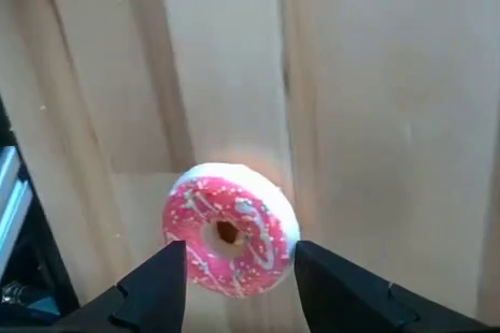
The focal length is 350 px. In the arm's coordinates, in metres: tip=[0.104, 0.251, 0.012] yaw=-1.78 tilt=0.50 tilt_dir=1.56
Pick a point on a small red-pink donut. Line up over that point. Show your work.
Small red-pink donut: pixel (230, 242)
Where the gripper would land: (252, 249)
Gap right in the picture ≈ -0.009 m
Gap up in the picture ≈ -0.002 m
Picture right, in the arm's axes = (cos(yaw), sin(yaw)) = (cos(-1.78), sin(-1.78)) = (-0.208, -0.978)
Picture up, in the arm's axes = (-sin(yaw), cos(yaw)) = (0.978, -0.208)
Move = gap right · picture right + gap up · picture up = -0.009 · (-0.208, -0.978) + (-0.002) · (0.978, -0.208) = (0.000, 0.009) m
Goal = tip + move = (0.104, 0.251) + (0.000, 0.009) = (0.104, 0.260) m
Distance to move = √(0.000² + 0.009²) = 0.009 m
Already lined up (within 0.02 m)? 0.009 < 0.02, so yes
